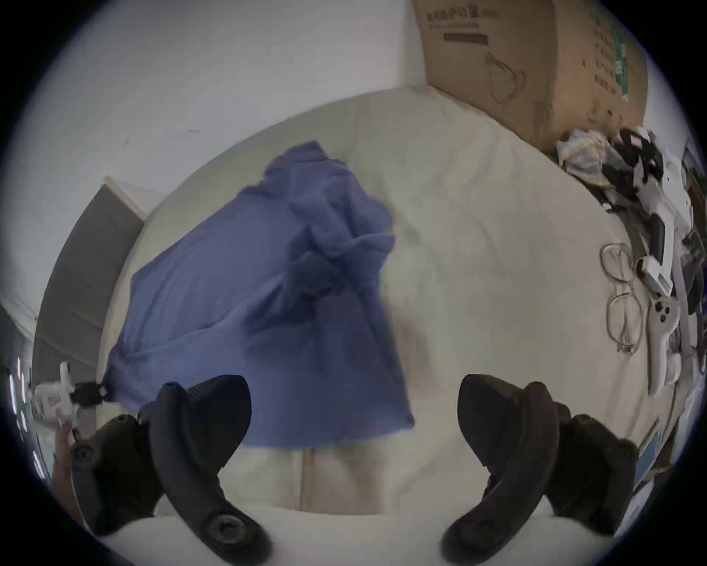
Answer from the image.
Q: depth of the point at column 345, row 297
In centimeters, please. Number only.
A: 17.6
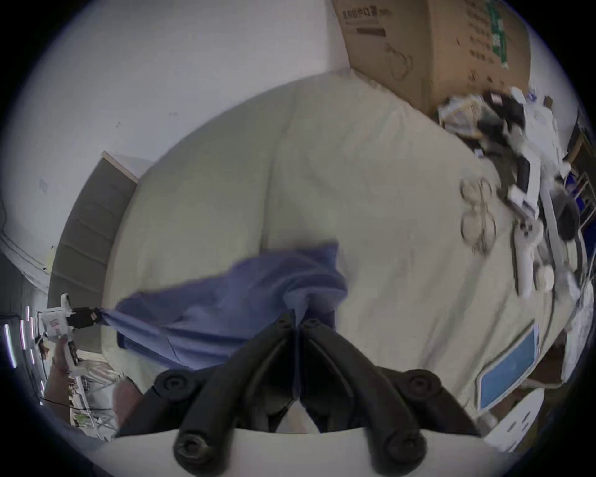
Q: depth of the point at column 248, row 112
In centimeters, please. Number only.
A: 55.5
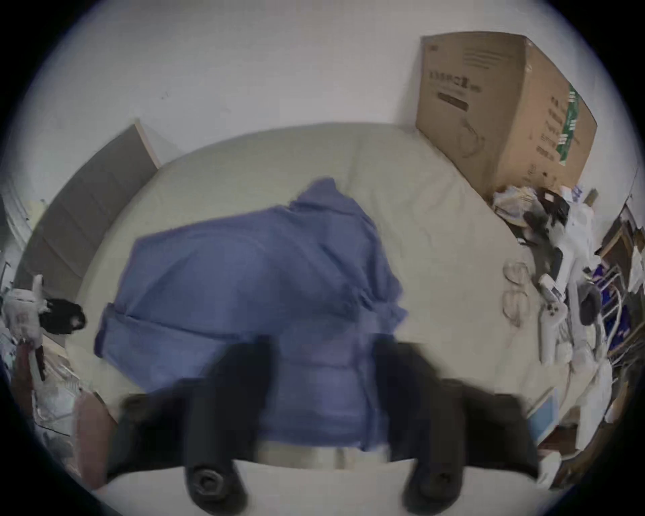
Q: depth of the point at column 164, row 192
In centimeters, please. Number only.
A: 55.0
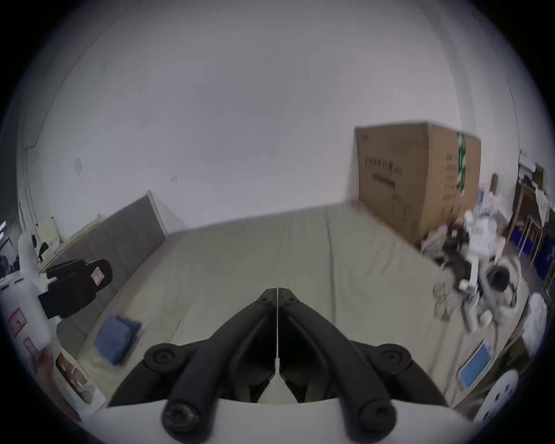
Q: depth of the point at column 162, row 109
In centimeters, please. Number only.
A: 73.7
